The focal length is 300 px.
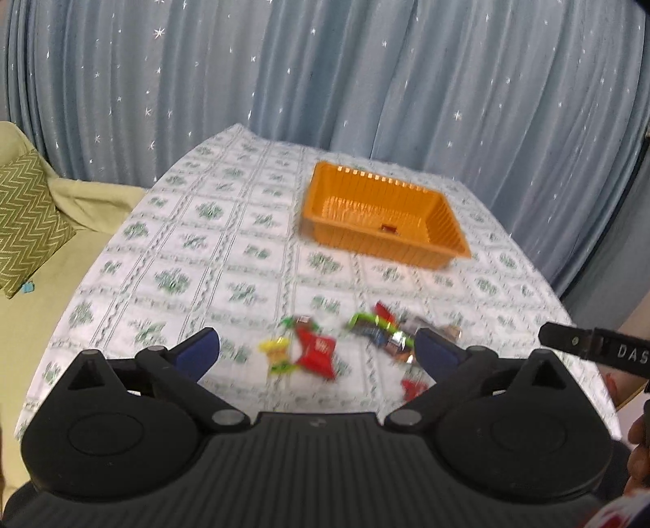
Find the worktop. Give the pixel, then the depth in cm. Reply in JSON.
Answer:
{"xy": [228, 252], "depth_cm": 42.6}

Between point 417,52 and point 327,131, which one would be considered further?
point 327,131

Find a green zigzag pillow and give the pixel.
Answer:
(29, 219)

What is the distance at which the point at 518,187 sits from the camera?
96.3 centimetres

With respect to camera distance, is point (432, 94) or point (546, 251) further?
point (546, 251)

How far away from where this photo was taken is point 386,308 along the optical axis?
376mm

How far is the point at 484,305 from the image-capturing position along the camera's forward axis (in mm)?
445

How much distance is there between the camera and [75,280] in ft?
2.269

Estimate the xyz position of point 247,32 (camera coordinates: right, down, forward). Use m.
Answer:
(-0.199, -0.642, 0.678)

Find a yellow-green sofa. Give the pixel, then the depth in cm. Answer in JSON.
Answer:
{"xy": [81, 228], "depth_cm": 86.4}

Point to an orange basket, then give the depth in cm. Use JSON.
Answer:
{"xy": [441, 219], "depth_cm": 54.9}

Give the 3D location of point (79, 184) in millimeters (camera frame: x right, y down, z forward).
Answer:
(-851, -261, 820)

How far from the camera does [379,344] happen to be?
336mm

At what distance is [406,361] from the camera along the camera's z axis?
33.3cm

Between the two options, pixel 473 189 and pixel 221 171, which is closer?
pixel 221 171

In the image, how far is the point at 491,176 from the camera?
3.284 ft

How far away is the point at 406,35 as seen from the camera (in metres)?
0.674

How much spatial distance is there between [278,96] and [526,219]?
1.104m

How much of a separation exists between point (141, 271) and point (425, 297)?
406 mm

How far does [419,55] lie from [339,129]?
345 millimetres

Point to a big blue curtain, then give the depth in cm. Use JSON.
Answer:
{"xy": [325, 81], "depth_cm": 81.7}

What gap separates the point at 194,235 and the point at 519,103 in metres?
1.120
